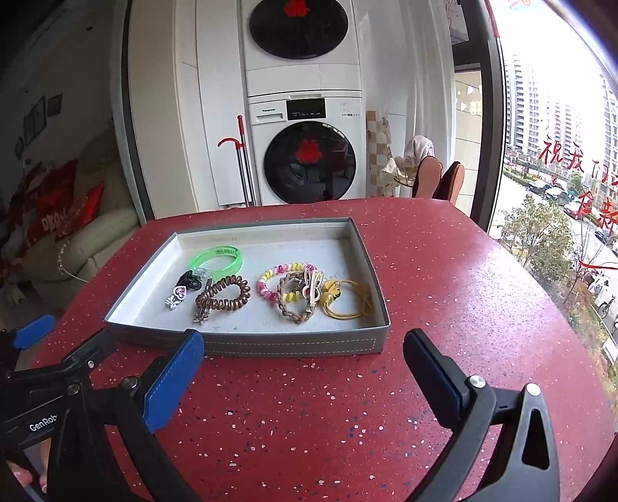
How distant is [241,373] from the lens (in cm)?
18.7

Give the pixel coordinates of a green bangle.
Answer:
(216,259)

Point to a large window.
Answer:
[560,155]

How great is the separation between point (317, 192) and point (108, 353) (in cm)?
127.7

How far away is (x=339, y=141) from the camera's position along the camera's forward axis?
44.27 inches

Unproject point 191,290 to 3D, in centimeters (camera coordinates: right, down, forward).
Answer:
(-14.0, 3.4, 27.8)

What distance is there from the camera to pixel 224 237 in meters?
0.36

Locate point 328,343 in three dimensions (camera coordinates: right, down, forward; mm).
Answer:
(21, 64, 182)

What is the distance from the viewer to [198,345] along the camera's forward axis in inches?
4.05

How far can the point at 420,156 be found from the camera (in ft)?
2.91

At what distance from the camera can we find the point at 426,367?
0.08 metres

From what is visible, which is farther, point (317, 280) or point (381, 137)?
point (381, 137)

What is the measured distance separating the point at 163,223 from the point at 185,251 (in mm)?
218

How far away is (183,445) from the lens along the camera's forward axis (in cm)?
12.6

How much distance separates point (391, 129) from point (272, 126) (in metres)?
0.69

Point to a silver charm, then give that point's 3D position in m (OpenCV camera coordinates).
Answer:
(182, 288), at (-0.148, 0.030, 0.265)

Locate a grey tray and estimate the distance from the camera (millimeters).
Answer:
[294,344], 183 millimeters

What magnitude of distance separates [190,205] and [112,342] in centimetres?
104.1

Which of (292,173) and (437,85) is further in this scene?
(292,173)

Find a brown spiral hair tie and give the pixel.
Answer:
(224, 297)

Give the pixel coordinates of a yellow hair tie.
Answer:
[348, 301]

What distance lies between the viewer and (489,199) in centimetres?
80.4

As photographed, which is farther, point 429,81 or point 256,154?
point 256,154
